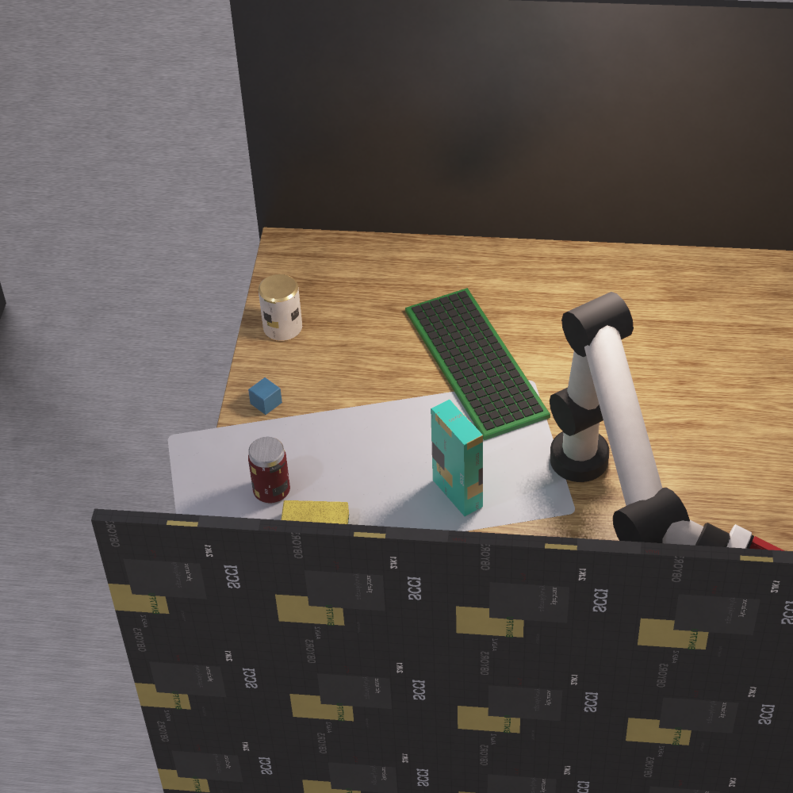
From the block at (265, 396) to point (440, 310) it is 1.3 ft.
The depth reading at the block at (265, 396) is 10.0 ft.
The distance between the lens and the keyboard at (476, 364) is 10.2 ft.
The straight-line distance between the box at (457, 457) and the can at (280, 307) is 1.7 ft.
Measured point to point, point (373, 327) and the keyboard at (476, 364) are 0.7 ft apart.
